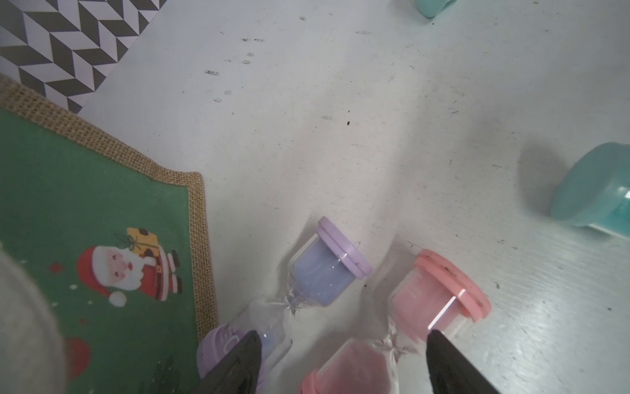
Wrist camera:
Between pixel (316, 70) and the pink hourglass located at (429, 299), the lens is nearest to the pink hourglass located at (429, 299).
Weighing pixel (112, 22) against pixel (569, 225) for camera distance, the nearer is pixel (569, 225).
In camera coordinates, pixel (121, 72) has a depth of 12.3 inches.
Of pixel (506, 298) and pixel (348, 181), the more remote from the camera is pixel (348, 181).
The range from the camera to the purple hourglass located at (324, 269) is 5.0 inches.
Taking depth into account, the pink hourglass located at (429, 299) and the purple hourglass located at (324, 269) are 2.3 inches apart.
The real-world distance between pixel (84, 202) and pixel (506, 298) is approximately 9.5 inches.
